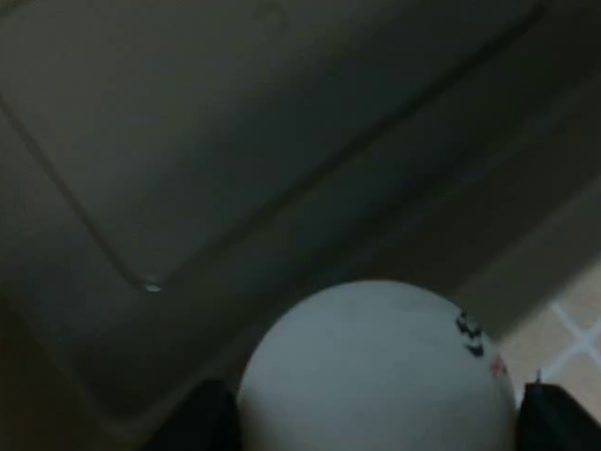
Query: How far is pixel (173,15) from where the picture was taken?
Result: 0.287 metres
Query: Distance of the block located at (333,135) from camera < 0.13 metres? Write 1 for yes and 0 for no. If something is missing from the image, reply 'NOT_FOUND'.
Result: NOT_FOUND
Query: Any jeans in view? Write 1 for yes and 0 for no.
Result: 0
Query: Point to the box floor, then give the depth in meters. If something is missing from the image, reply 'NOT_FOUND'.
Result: (252,75), 0.283 metres
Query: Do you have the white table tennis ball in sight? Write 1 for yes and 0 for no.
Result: 1
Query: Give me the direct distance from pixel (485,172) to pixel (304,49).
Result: 0.073 metres
